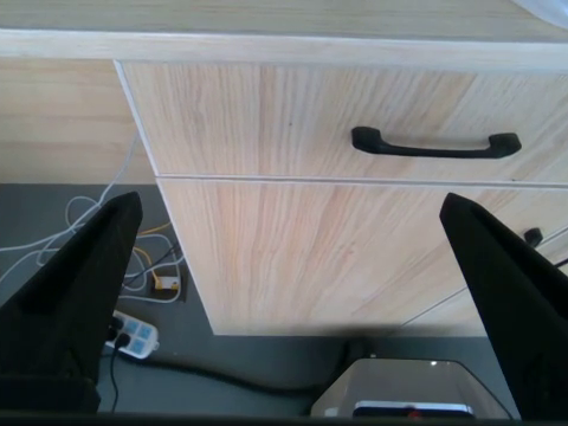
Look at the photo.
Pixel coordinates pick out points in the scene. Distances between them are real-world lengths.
The distance separating the point at column 85, row 344 and the point at column 297, row 142 is roughly 23 cm.
The distance separating the point at column 8, row 340 and the point at column 181, row 117 is roughly 22 cm.
The distance separating the point at column 44, row 292 and the point at column 437, row 249 is roughly 47 cm.
